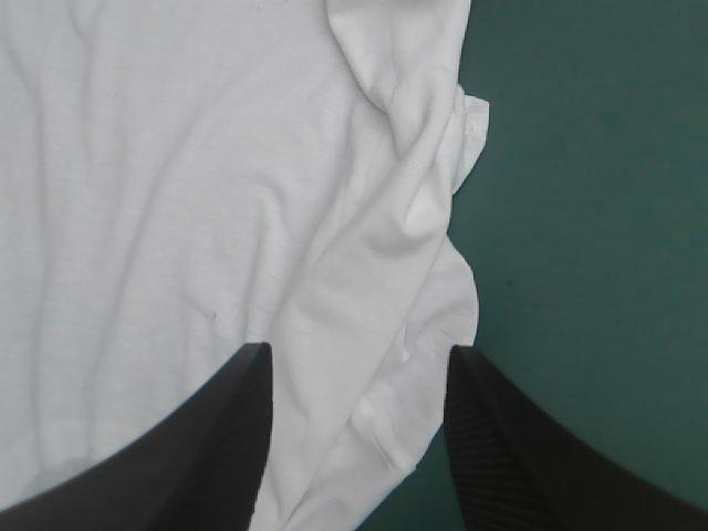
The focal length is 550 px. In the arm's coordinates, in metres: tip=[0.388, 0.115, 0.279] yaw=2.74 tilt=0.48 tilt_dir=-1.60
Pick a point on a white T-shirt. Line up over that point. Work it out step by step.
White T-shirt: pixel (229, 174)
Where the gripper would land: (416, 322)
Gap right in the image ≈ -0.114 m
Gap up in the image ≈ 0.086 m
Image right, in the arm's axes = (cos(yaw), sin(yaw)) = (cos(2.74), sin(2.74)) = (-0.920, 0.391)
Image up, in the arm's axes = (-sin(yaw), cos(yaw)) = (-0.391, -0.920)
Move = gap right * image right + gap up * image up = -0.114 * (-0.920, 0.391) + 0.086 * (-0.391, -0.920) = (0.071, -0.124) m
Target = tip + move = (0.388, 0.115) + (0.071, -0.124) = (0.459, -0.009) m
Length of the move = sqrt(0.071^2 + (-0.124)^2) = 0.143 m
Lined up before the move (within 0.02 m)? 0.143 >= 0.02, so no
